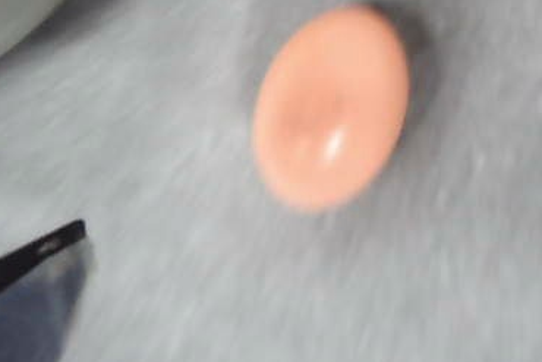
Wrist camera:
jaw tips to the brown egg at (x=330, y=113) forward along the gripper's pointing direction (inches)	2.1
